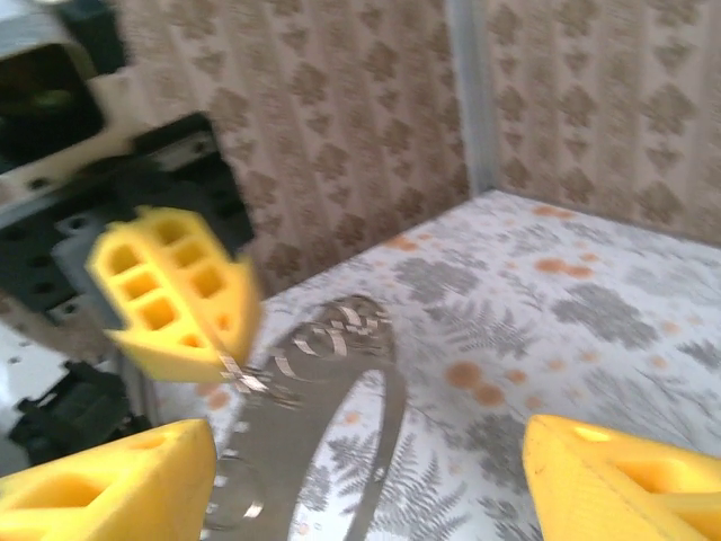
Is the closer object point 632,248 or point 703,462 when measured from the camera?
point 703,462

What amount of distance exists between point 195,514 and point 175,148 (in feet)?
0.49

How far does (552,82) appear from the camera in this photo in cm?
72.5

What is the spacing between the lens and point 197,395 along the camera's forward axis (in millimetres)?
568

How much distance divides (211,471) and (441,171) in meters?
0.88

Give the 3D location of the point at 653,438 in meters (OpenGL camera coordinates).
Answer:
(0.247, -0.144, -0.371)

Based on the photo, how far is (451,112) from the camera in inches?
34.38

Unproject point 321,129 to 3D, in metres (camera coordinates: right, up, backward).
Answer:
(-0.073, 0.244, -0.762)

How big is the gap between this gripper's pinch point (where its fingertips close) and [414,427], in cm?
37.3

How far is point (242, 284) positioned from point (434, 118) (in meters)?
0.79

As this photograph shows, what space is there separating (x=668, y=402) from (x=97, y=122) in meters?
0.47

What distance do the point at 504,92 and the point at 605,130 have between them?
0.22 meters

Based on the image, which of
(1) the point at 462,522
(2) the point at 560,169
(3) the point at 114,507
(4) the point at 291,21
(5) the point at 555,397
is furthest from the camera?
(2) the point at 560,169

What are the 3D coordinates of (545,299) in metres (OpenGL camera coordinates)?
(0.234, -0.037, -0.563)

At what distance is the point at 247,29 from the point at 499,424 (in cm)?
63.9

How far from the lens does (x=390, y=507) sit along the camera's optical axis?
14.84 inches

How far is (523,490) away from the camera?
360 millimetres

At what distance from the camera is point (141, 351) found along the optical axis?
14.3cm

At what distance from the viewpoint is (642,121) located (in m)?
0.62

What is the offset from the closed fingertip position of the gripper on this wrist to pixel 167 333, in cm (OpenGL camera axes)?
(-6.5, 1.5, -5.0)

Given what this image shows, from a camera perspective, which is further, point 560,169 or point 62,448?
point 560,169

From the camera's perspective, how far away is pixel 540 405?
0.43 meters

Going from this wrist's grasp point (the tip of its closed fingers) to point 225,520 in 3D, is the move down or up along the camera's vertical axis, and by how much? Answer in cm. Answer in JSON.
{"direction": "down", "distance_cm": 5.4}

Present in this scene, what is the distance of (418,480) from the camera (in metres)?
0.39

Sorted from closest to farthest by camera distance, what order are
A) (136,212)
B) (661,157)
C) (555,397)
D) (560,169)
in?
(136,212)
(555,397)
(661,157)
(560,169)

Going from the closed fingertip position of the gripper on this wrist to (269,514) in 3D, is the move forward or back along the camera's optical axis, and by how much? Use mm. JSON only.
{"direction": "forward", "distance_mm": 68}

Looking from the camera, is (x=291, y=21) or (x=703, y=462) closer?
(x=703, y=462)
